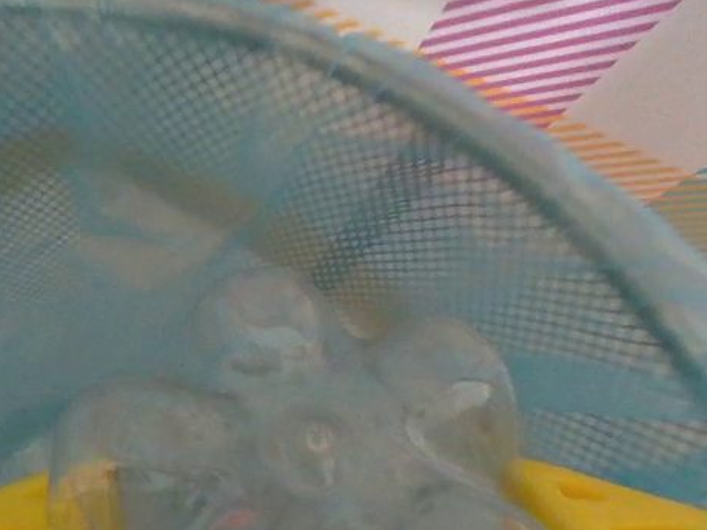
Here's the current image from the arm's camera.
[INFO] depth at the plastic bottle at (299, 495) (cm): 6.6
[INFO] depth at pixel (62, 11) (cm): 11.4
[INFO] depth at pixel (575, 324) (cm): 14.7
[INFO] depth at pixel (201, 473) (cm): 6.6
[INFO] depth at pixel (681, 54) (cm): 29.5
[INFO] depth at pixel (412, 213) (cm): 15.8
